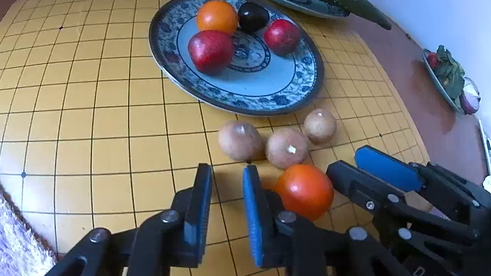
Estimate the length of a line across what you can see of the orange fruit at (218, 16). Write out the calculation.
Actual size ≈ 3.2 cm
Opposite edges: (197, 13), (238, 19)
Size in the image = √((238 − 197)² + (19 − 13)²) = 41 px
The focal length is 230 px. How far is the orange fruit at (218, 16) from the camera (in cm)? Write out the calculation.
Depth = focal length × actual size / size in the image = 230 × 3.2 / 41 = 18.0 cm
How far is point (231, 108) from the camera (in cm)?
14.5
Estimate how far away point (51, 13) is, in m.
0.17
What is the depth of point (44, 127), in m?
0.12
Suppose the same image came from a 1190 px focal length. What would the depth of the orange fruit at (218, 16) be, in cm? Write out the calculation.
Depth = focal length × actual size / size in the image = 1190 × 3.2 / 41 = 92.9 cm
